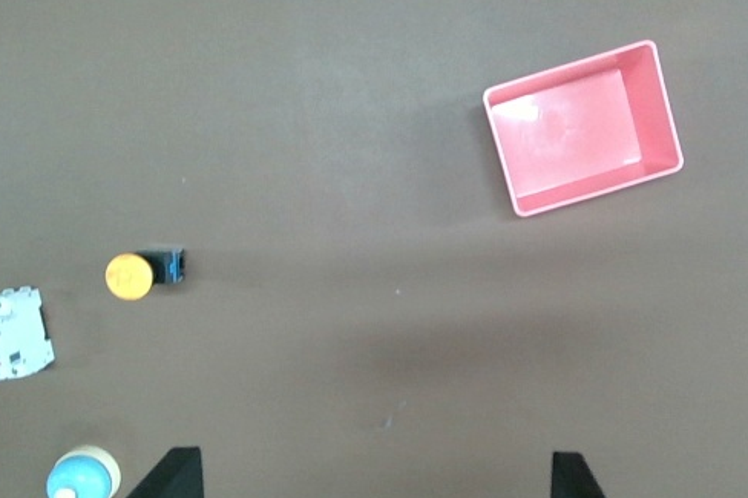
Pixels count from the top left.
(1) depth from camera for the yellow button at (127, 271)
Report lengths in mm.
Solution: 506 mm.
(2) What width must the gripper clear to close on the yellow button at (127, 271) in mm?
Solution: 40 mm.
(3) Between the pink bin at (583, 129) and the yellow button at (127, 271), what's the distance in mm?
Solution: 424 mm.
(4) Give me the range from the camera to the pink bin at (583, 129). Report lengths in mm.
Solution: 549 mm.
